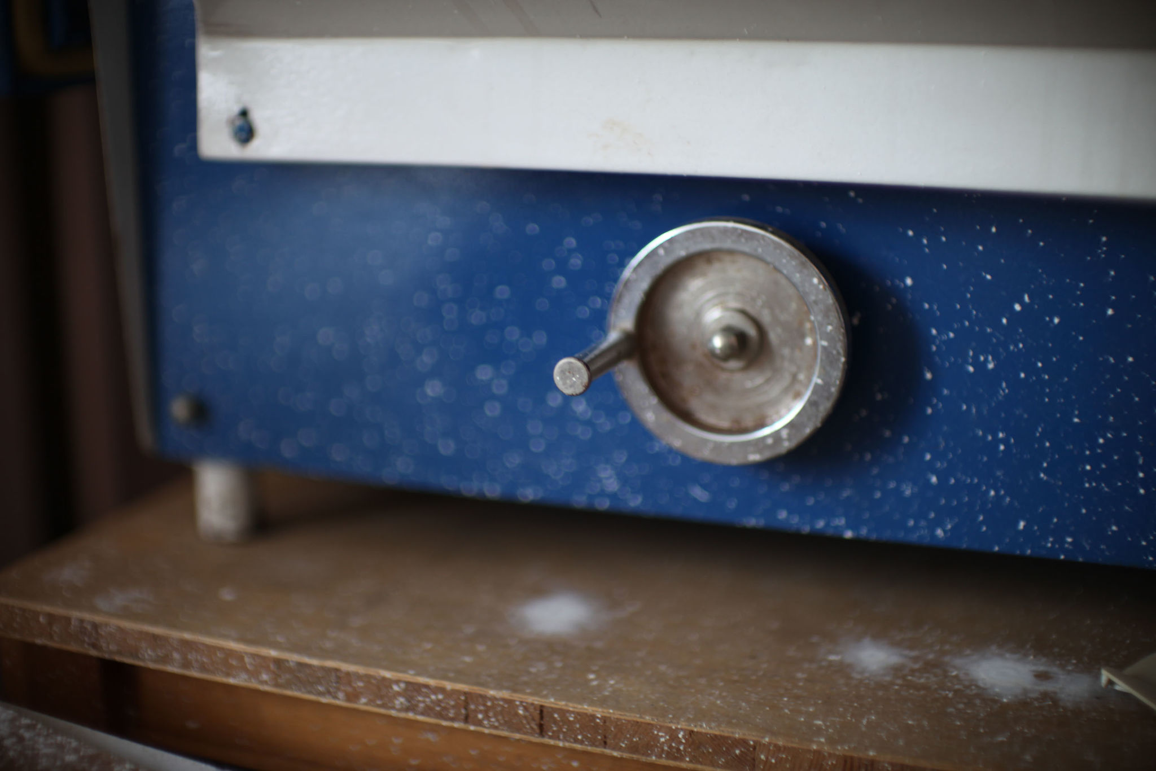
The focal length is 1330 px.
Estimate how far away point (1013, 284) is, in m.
0.511
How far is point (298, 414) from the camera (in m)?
0.609
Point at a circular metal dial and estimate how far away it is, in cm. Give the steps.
Position in the image: (730, 341)
Endpoints: (677, 230), (783, 452)
Apparent size = √((783 - 677)² + (452 - 230)²) = 246 px
Actual size ≈ 9.8 cm
Depth = focal length × actual size / apparent size = 1330 × 9.8 / 246 = 53.0 cm
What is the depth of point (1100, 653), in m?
0.528
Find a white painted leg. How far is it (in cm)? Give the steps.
Position in the image: (224, 502)
Endpoints: (213, 460), (235, 542)
Apparent size = √((235 - 213)² + (542 - 460)²) = 85 px
Actual size ≈ 4.1 cm
Depth = focal length × actual size / apparent size = 1330 × 4.1 / 85 = 64.2 cm
